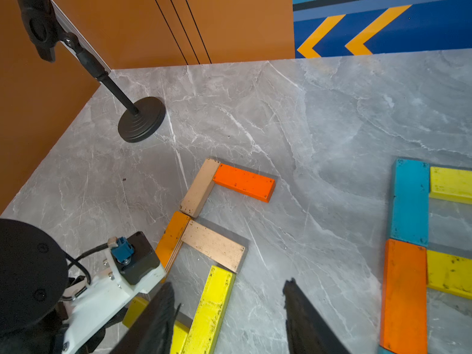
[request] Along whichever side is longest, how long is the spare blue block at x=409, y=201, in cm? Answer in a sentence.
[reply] At full length, the spare blue block at x=409, y=201 measures close to 8.9 centimeters.
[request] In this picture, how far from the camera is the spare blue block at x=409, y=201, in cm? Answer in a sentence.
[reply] The spare blue block at x=409, y=201 is at a depth of 21.3 centimeters.
